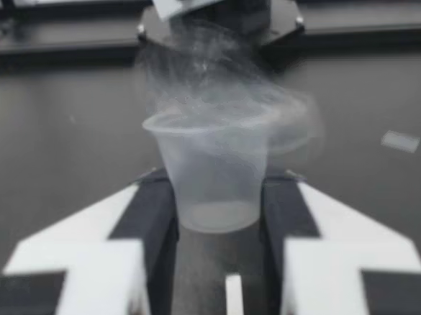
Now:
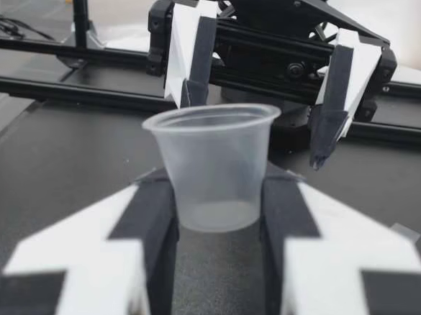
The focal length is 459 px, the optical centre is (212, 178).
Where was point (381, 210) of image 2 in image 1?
[371, 120]
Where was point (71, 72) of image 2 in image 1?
[3, 36]
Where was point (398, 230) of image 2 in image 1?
[394, 139]
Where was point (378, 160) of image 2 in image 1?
[360, 69]
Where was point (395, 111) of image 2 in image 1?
[370, 15]
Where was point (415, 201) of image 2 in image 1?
[408, 105]
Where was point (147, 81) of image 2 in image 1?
[88, 30]
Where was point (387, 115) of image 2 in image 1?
[362, 20]
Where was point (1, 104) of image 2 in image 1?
out of view
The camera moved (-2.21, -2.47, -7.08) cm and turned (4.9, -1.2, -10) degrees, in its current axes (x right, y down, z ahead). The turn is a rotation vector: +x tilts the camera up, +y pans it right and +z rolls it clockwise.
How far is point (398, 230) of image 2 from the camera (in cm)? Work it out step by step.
Match in image 1: (394, 139)
Lens distortion: small
With the camera's turn undone = (394, 139) rotated by (-4.9, 1.2, 10) degrees = (406, 211)
Parallax in y = 211 - 230 = -19 px
Pixels from centre = 211 - 178 = 33 px
Depth = (focal length × move down - pixels from centre × move ahead) / parallax = (459 × (-2.47) - 33 × (-7.08)) / (-19) = (-1133.73 - (-233.64)) / (-19) = -900.09 / (-19) = 47.4 cm
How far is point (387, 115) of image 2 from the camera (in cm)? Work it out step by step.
Match in image 1: (362, 20)
Lens distortion: small
With the camera's turn undone = (362, 20) rotated by (-4.9, 1.2, 10) degrees = (391, 90)
Parallax in y = 90 - 115 = -25 px
Pixels from centre = 90 - 178 = -88 px
Depth = (focal length × move down - pixels from centre × move ahead) / parallax = (459 × (-2.47) - (-88) × (-7.08)) / (-25) = (-1133.73 - 623.04) / (-25) = -1756.77 / (-25) = 70.3 cm
